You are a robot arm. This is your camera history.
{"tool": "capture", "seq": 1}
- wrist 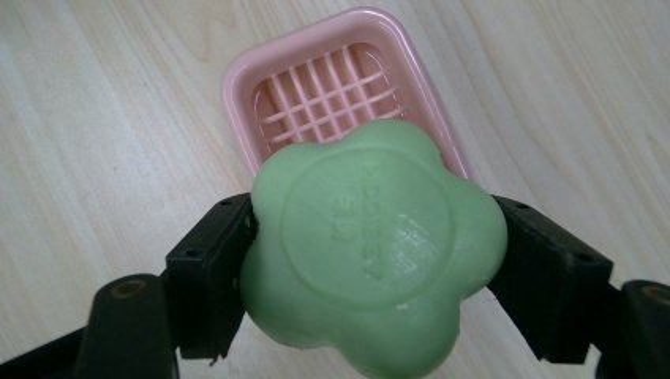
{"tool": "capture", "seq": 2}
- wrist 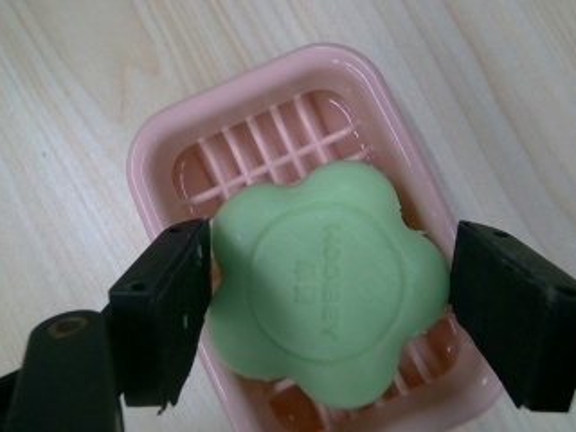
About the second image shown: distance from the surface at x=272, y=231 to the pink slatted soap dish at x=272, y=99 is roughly 5 cm
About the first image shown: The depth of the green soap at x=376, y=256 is 7 cm.
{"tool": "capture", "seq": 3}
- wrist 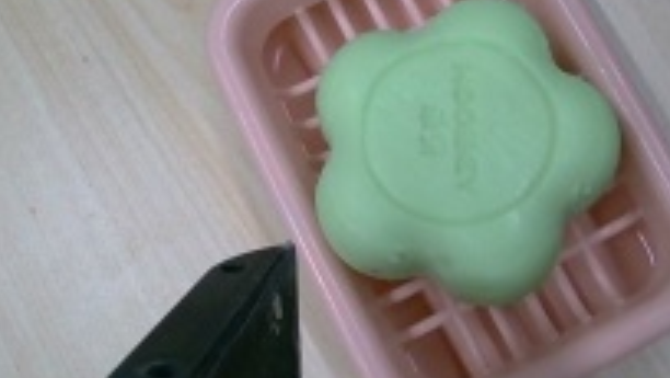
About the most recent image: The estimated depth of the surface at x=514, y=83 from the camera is 14 cm.
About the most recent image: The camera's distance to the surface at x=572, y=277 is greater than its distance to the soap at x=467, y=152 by 3 cm.
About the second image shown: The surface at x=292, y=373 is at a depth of 10 cm.
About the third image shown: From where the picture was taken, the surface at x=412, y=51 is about 15 cm away.
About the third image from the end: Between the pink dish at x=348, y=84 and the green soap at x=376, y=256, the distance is 11 cm.
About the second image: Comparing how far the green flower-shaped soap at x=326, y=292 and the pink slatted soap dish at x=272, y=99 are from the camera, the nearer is the green flower-shaped soap.
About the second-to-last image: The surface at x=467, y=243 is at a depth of 9 cm.
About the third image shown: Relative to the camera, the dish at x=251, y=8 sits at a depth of 18 cm.
